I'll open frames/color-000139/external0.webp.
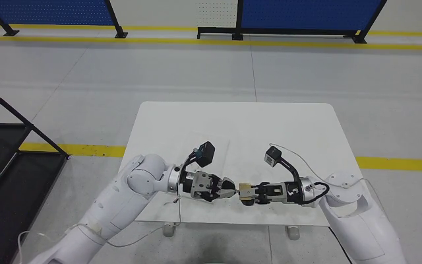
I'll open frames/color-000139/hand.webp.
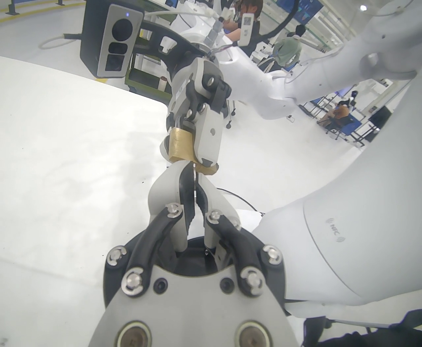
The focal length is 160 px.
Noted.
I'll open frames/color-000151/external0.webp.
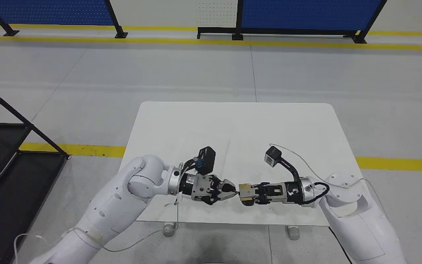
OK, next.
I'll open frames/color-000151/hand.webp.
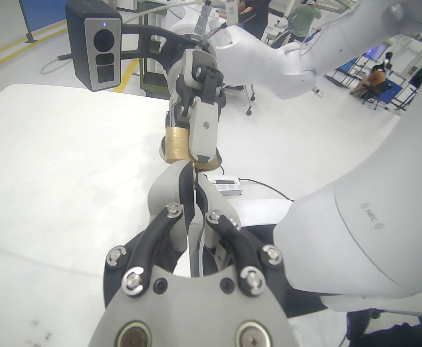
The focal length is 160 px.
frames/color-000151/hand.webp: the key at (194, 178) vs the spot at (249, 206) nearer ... The key at (194, 178)
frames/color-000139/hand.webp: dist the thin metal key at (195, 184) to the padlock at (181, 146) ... 3.4 cm
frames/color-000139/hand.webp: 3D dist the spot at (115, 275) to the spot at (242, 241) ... 5.8 cm
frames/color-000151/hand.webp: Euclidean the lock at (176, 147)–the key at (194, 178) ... 2.9 cm
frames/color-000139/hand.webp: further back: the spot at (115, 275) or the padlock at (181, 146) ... The padlock at (181, 146)
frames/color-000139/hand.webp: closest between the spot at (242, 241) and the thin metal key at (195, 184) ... The spot at (242, 241)
